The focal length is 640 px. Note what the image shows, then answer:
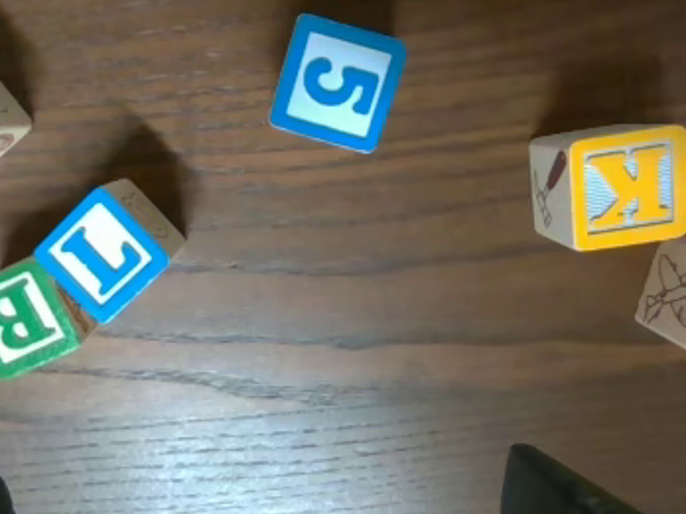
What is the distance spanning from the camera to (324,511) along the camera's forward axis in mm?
232

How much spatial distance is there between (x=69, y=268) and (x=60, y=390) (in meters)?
0.063

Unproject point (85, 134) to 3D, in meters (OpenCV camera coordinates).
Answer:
(-0.083, -0.040, 0.198)

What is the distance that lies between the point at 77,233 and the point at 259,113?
0.223 ft

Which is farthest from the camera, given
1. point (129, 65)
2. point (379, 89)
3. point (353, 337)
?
point (353, 337)

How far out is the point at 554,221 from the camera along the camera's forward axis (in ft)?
0.648

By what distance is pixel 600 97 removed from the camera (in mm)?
210

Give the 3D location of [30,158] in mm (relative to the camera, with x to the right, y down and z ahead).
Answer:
(-102, -33, 198)

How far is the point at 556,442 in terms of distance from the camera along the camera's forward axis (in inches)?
9.15

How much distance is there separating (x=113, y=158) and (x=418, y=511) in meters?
0.164

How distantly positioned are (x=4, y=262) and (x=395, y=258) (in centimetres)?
13.2

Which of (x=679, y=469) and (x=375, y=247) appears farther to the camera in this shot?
(x=679, y=469)

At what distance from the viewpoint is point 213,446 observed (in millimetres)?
223

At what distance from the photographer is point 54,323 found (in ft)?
0.588

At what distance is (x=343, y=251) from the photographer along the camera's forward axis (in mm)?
213

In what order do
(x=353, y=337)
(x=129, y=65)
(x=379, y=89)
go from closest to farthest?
(x=379, y=89), (x=129, y=65), (x=353, y=337)

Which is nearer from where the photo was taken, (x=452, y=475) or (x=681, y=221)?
(x=681, y=221)

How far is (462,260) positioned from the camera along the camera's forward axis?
0.217 meters

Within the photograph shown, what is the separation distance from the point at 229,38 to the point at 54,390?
0.443ft

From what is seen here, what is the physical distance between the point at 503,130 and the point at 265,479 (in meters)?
0.143

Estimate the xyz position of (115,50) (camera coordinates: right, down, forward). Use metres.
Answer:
(-0.071, -0.065, 0.194)

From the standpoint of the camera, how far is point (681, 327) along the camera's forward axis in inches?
7.91
